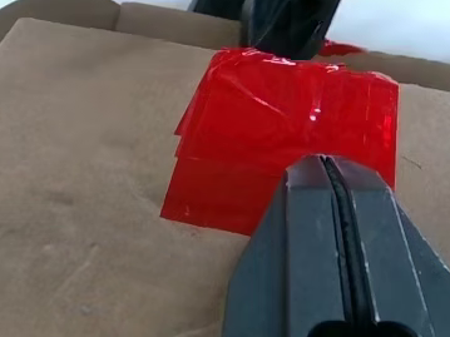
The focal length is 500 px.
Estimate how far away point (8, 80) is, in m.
0.125
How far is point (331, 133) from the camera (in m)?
0.115
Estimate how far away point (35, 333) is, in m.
0.084
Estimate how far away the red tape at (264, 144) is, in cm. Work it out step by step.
Physical size ≈ 5.2 cm
Endpoints: (176, 130), (396, 166)
Size in pixels = √((396 − 176)² + (166 − 130)²) = 223 px
Depth = focal length × physical size ÷ size in pixels = 500 × 5.2 ÷ 223 = 11.7 cm
